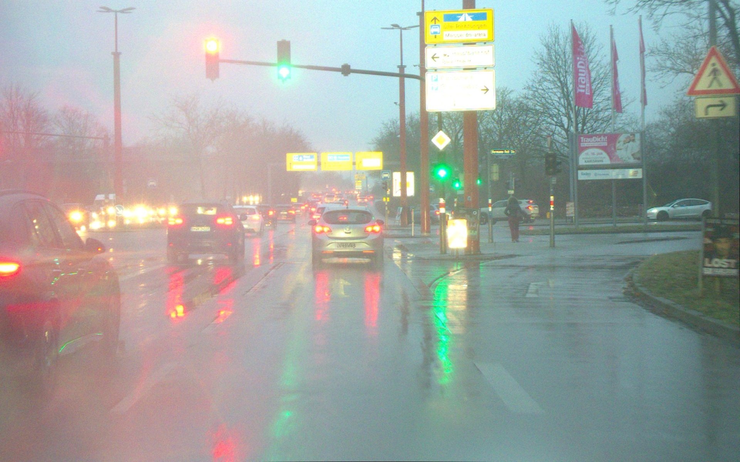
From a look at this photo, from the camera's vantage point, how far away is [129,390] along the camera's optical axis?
1093 cm

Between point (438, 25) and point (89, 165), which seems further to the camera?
point (89, 165)

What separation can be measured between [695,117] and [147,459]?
13.5 m

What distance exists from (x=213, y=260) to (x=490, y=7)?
11.0 m

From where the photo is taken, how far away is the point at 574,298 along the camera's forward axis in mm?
35833

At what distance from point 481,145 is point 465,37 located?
139 inches

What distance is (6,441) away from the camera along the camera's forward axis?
8.65 metres

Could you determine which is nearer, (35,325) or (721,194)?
(35,325)

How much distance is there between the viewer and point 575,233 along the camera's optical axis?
37.7 meters

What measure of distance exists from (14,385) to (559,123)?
30166 millimetres

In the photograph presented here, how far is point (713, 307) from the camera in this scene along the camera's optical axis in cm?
1780

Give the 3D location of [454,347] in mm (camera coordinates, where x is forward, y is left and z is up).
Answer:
(39943, -2639, -3649)

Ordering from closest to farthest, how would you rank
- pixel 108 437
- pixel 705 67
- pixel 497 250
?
pixel 108 437 < pixel 705 67 < pixel 497 250

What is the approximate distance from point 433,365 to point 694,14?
18.2m

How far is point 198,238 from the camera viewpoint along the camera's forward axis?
110 feet

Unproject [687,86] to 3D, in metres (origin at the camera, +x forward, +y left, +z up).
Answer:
(19.65, -4.75, 2.08)

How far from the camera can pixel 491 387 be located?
125 ft

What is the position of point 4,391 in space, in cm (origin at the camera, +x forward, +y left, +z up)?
(865, 238, -107)

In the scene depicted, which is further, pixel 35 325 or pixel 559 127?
pixel 559 127

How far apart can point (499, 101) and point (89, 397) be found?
93.8ft

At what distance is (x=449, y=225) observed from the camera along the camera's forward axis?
36.3 meters

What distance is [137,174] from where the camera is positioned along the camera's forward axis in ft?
235

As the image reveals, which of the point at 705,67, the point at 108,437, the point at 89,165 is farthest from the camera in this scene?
the point at 89,165
